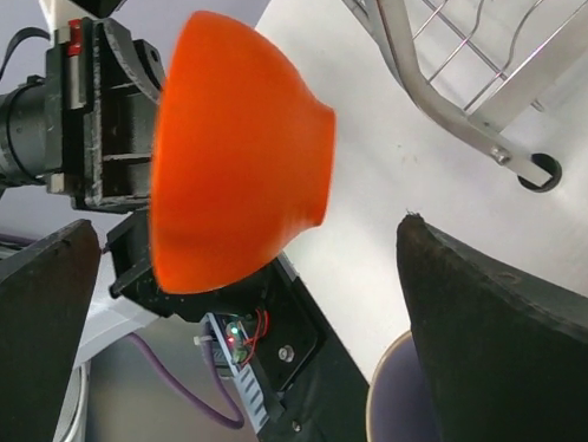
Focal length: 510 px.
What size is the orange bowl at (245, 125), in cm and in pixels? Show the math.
Physical size ≈ 9.0 cm
Edge pixels: (230, 283), (255, 32)
Size in pixels = √((255 - 230)² + (283 - 32)²) = 252 px
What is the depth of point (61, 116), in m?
0.253
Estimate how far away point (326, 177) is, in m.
0.189
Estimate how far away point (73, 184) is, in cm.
24.9
